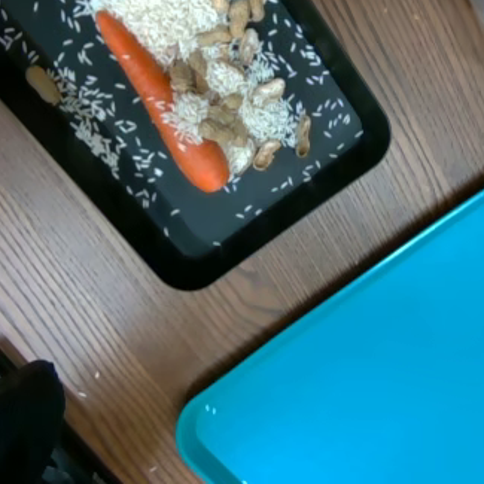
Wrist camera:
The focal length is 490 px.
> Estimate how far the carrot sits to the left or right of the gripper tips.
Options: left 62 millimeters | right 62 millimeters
left 62 millimeters
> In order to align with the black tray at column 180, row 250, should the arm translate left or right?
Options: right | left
left
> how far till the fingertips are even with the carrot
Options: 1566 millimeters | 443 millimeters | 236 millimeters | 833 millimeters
236 millimeters
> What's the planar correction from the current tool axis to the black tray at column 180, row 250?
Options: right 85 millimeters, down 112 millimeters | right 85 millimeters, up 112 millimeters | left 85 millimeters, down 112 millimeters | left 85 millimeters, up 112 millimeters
left 85 millimeters, down 112 millimeters
